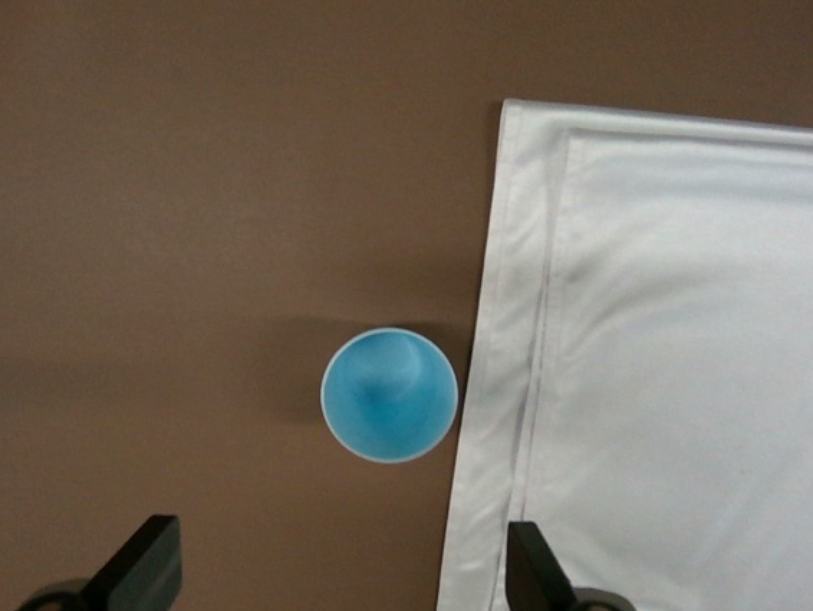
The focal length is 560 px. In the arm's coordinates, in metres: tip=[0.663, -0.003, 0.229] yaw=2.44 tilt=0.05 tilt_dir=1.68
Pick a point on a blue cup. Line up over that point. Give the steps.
Blue cup: at (389, 387)
Spot straight below the gripper: (354, 385)
Offset right in the picture: about 0.025 m
Offset up in the picture: about -0.002 m
Picture right, in the arm's axes = (cos(yaw), sin(yaw)) = (cos(2.44), sin(2.44)) = (-0.764, 0.645)
Picture up, in the arm's axes = (-sin(yaw), cos(yaw)) = (-0.645, -0.764)
Move = offset right * picture right + offset up * picture up = 0.025 * (-0.764, 0.645) + (-0.002) * (-0.645, -0.764) = (-0.018, 0.018) m
Target = tip + move = (0.663, -0.003) + (-0.018, 0.018) = (0.645, 0.015) m
Length of the move = sqrt((-0.018)^2 + 0.018^2) = 0.025 m
Lined up already (within 0.02 m)? 0.025 >= 0.02, so no
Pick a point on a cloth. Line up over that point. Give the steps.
Cloth: at (651, 394)
Spot straight below the gripper: (354, 385)
Offset right in the picture: about 0.215 m
Offset up in the picture: about -0.012 m
Picture right, in the arm's axes = (cos(yaw), sin(yaw)) = (cos(2.44), sin(2.44)) = (-0.764, 0.645)
Picture up, in the arm's axes = (-sin(yaw), cos(yaw)) = (-0.645, -0.764)
Move = offset right * picture right + offset up * picture up = 0.215 * (-0.764, 0.645) + (-0.012) * (-0.645, -0.764) = (-0.157, 0.148) m
Target = tip + move = (0.663, -0.003) + (-0.157, 0.148) = (0.506, 0.145) m
Length of the move = sqrt((-0.157)^2 + 0.148^2) = 0.216 m
Lined up already (within 0.02 m)? 0.216 >= 0.02, so no
